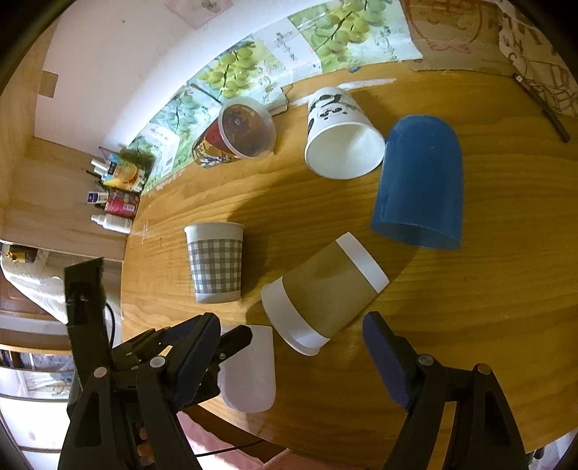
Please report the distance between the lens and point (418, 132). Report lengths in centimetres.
It's 13.0 centimetres away.

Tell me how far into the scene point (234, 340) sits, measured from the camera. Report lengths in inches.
6.0 inches or so.

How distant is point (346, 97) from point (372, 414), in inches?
I'd say 12.0 inches.

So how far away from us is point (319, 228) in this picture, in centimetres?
22.2 centimetres or so.

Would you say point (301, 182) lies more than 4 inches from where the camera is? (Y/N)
Y

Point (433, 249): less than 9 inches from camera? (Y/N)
Y

